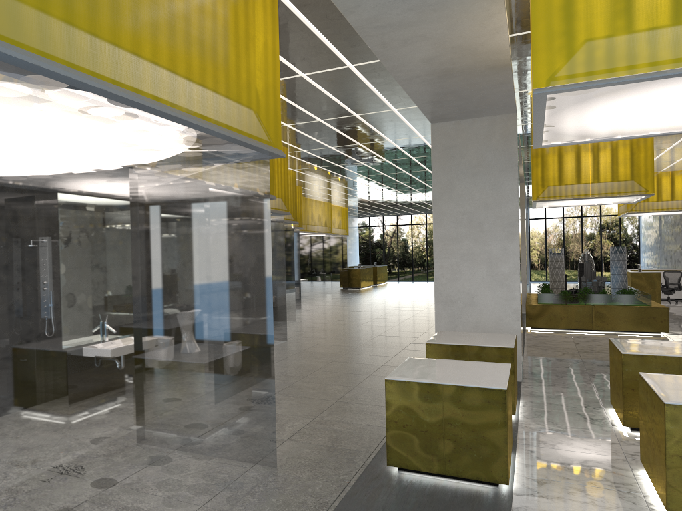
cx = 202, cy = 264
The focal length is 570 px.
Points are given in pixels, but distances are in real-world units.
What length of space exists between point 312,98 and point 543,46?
6.69 metres

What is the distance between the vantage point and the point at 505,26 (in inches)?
272

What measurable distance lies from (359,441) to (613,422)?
4054 mm

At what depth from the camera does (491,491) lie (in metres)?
6.24

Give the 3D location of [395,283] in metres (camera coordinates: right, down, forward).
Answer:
(16.33, 1.61, 48.26)

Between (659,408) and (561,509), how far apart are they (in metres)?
1.41

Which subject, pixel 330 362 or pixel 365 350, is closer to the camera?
pixel 330 362

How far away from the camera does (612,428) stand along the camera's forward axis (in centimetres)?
832

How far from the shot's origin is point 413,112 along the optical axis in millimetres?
13223

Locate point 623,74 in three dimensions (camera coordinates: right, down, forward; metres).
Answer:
(3.76, -1.70, 5.07)

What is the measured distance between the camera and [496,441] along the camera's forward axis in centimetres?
619

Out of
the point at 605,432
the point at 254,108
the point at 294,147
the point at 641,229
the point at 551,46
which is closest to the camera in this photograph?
the point at 551,46

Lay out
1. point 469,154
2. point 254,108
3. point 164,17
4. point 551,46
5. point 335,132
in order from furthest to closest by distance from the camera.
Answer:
point 335,132
point 469,154
point 254,108
point 551,46
point 164,17

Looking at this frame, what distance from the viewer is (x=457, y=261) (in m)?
11.9

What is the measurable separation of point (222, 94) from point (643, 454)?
6313 millimetres

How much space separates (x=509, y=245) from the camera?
11413 mm

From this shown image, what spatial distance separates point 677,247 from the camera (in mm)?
31139

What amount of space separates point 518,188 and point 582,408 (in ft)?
14.2

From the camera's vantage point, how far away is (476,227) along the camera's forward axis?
38.4ft

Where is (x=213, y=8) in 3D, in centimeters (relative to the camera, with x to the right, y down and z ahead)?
(11, -251, 557)

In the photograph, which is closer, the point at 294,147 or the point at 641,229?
the point at 294,147

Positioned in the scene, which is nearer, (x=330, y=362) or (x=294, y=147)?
(x=330, y=362)

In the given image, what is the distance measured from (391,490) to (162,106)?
481cm
